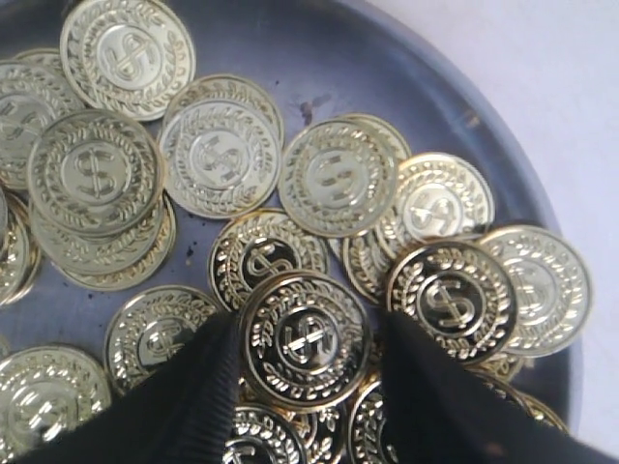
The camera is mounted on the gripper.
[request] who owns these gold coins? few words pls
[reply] Can't tell from the photo
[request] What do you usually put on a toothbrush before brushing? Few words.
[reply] Toothpaste
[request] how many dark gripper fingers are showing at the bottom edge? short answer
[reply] Two
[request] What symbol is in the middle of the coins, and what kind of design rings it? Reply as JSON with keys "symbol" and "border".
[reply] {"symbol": "dollar sign", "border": "leafy wreath"}
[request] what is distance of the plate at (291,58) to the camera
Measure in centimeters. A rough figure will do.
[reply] 14 cm
